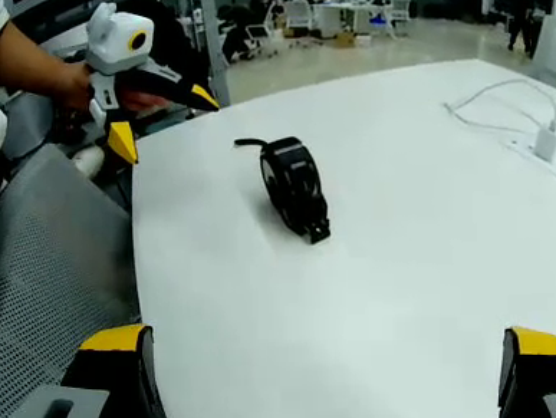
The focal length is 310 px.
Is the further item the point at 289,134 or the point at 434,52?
the point at 434,52

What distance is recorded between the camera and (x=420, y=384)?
0.597 ft

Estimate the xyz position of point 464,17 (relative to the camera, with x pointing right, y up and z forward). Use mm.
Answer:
(3431, 3617, 4111)

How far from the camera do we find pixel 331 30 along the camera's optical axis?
3563 mm

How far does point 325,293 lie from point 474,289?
140 mm

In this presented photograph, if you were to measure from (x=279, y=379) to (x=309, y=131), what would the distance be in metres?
0.395

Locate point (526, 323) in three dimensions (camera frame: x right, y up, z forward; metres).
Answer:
(0.211, -0.110, 0.188)

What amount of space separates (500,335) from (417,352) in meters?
0.077

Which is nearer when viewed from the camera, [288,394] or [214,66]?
[288,394]

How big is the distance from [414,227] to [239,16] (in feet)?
12.617

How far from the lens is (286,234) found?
324mm

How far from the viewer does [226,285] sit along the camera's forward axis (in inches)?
11.17

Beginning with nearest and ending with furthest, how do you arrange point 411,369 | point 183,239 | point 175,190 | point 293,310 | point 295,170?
point 411,369 → point 293,310 → point 295,170 → point 183,239 → point 175,190

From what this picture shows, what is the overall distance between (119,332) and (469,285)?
0.273 m

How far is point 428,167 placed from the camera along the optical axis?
382 mm

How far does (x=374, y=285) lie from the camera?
0.259 m

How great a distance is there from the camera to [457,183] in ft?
1.139

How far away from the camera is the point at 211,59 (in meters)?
0.951

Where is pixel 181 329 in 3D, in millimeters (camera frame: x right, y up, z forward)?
(-89, -109, 251)

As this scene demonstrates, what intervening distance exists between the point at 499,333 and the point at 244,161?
392mm

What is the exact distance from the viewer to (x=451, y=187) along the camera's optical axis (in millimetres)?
342

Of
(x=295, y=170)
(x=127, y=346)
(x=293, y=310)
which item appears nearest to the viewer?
(x=127, y=346)

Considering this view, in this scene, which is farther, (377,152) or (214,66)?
(214,66)
